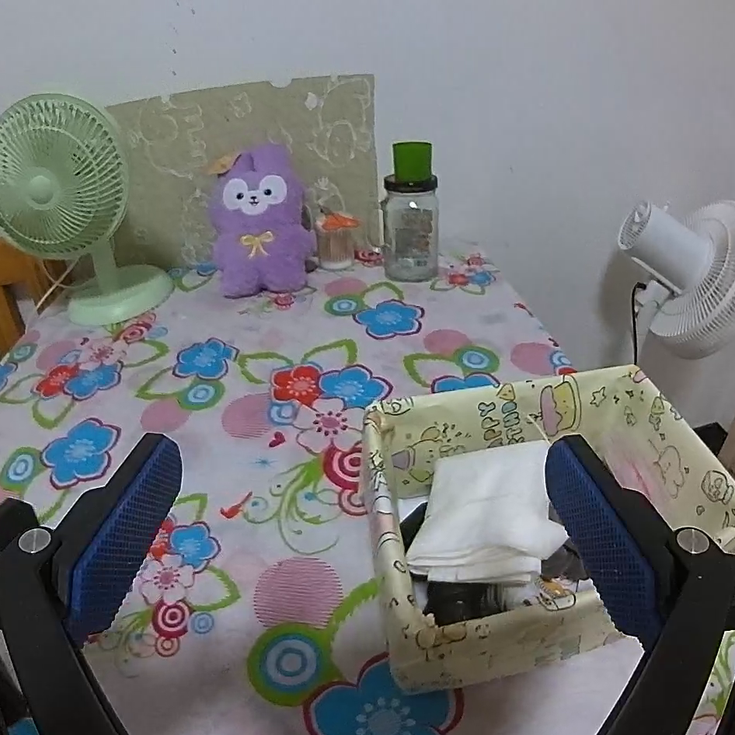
Question: What's the purple plush toy at (x=258, y=230)'s width? I need it in millimeters. A rough figure will do. Don't use digits.
Answer: One hundred twenty-five millimetres.

Question: Which of the small orange-topped jar at (x=334, y=242) and the green desk fan at (x=62, y=210) is the camera farther from?
Answer: The small orange-topped jar.

Question: Which is closest to the camera between the green cap at (x=412, y=161) and the folded white cloth at (x=491, y=506)?
Answer: The folded white cloth.

